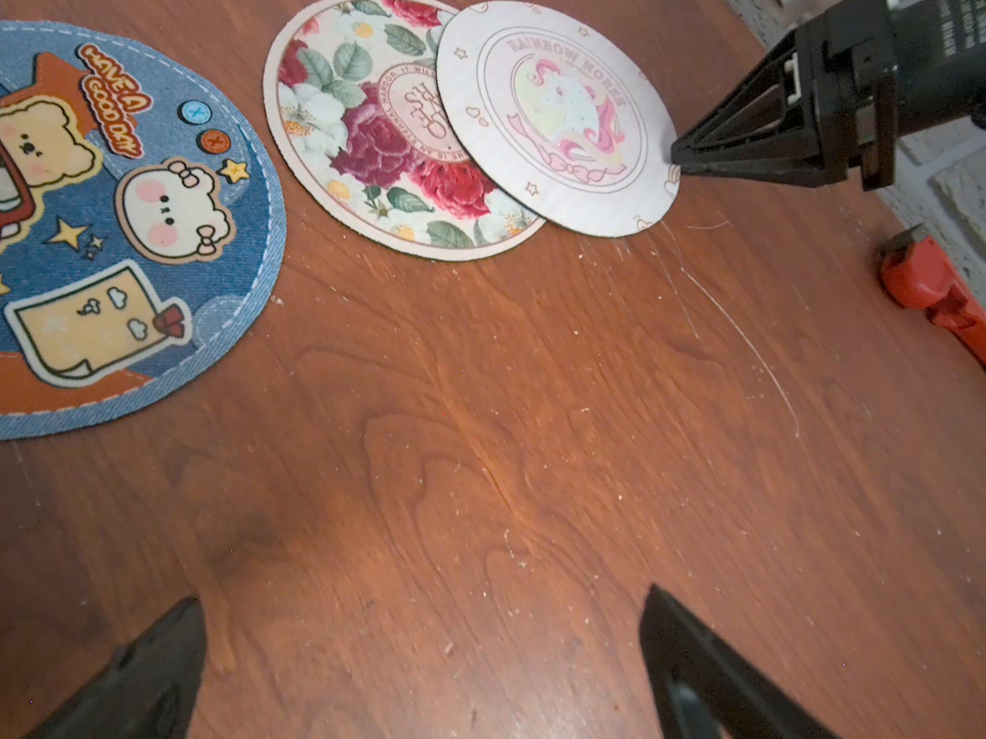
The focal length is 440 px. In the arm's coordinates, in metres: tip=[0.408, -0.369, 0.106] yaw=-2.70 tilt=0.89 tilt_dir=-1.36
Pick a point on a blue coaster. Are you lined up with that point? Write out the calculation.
Blue coaster: at (44, 199)
Where the gripper would land, going straight down: (367, 578)
Offset right in the picture ~ -0.143 m
Offset up in the picture ~ 0.136 m
Picture right, in the arm's axes = (cos(yaw), sin(yaw)) = (cos(-2.70), sin(-2.70)) = (-0.904, -0.427)
Picture up, in the arm's axes = (-sin(yaw), cos(yaw)) = (0.427, -0.904)
Move = offset right * picture right + offset up * picture up = -0.143 * (-0.904, -0.427) + 0.136 * (0.427, -0.904) = (0.187, -0.062) m
Goal = tip + move = (0.408, -0.369) + (0.187, -0.062) = (0.595, -0.431) m
Distance to move = sqrt(0.187**2 + (-0.062)**2) = 0.197 m
Lined up (within 0.02 m)? 0.197 >= 0.02, so no
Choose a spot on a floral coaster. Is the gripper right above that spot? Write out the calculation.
Floral coaster: at (373, 152)
Where the gripper would land, going straight down: (367, 578)
Offset right in the picture ~ -0.008 m
Offset up in the picture ~ 0.195 m
Picture right, in the arm's axes = (cos(yaw), sin(yaw)) = (cos(-2.70), sin(-2.70)) = (-0.904, -0.427)
Picture up, in the arm's axes = (-sin(yaw), cos(yaw)) = (0.427, -0.904)
Move = offset right * picture right + offset up * picture up = -0.008 * (-0.904, -0.427) + 0.195 * (0.427, -0.904) = (0.090, -0.173) m
Goal = tip + move = (0.408, -0.369) + (0.090, -0.173) = (0.498, -0.542) m
Distance to move = sqrt(0.090**2 + (-0.173)**2) = 0.195 m
Lined up (within 0.02 m)? 0.195 >= 0.02, so no
